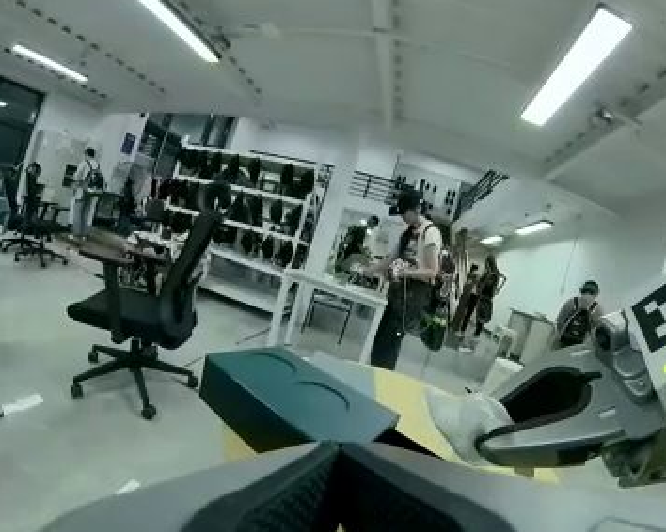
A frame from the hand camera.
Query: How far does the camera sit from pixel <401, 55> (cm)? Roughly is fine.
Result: ~229 centimeters
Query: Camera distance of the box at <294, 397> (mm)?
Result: ~316 millimeters
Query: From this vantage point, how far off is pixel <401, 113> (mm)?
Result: ~3298 millimeters
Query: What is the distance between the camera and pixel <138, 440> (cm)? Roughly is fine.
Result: ~93 centimeters
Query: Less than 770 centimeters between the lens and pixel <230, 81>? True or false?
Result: true
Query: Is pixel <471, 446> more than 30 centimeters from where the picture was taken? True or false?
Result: false
